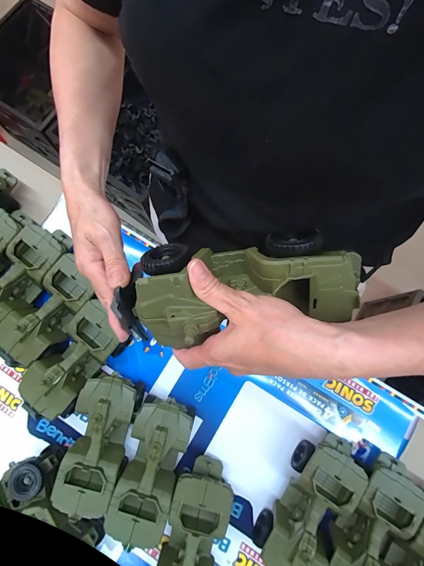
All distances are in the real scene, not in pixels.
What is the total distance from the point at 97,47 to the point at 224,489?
54.4 centimetres

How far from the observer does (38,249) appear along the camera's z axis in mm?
450

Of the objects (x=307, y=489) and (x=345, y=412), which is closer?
(x=307, y=489)

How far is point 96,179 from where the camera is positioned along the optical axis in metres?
0.295

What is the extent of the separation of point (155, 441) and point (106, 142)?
14.68 inches

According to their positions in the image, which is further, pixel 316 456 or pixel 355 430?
pixel 355 430

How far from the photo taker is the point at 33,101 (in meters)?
1.249

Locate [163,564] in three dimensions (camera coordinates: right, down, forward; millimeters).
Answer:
(-64, 371, 383)

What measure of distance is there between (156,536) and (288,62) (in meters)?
0.502

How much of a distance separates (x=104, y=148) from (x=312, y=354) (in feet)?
0.955

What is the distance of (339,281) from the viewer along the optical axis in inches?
8.34

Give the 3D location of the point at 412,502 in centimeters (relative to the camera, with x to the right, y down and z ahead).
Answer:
(26.1, 28.6, 37.7)

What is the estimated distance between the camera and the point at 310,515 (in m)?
0.384

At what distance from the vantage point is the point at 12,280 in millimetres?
445

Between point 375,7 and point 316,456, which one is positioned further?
point 316,456

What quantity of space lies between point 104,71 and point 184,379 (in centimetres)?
42.5

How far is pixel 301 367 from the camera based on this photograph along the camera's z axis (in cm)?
18.9

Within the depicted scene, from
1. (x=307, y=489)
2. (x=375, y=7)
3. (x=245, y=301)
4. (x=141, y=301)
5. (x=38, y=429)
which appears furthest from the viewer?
(x=38, y=429)

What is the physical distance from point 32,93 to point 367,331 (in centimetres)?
161.0

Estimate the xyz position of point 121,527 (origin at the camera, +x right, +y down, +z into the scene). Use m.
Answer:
(-0.117, 0.317, 0.376)

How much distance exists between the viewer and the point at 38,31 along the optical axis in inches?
46.26

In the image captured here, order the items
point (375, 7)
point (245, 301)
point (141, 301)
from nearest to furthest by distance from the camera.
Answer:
point (375, 7) → point (245, 301) → point (141, 301)

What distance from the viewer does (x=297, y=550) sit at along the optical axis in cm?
36.3
